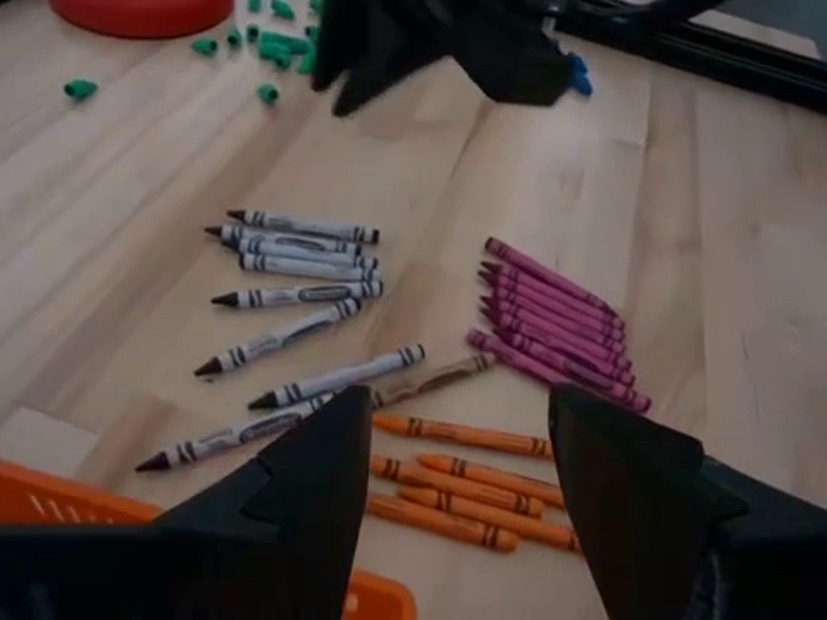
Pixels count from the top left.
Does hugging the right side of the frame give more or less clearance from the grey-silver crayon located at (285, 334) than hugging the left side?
more

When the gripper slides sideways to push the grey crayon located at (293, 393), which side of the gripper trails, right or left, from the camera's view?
right

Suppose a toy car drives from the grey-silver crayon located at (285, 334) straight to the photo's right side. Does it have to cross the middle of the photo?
yes

